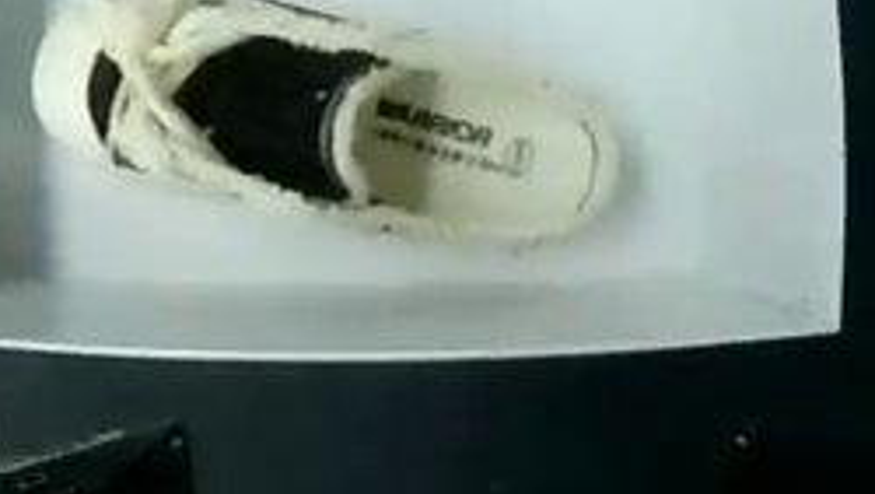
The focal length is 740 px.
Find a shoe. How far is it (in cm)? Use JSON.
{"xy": [218, 89], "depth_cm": 27.8}
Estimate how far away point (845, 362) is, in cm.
34.7
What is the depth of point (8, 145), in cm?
34.1
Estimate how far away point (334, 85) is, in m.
0.26
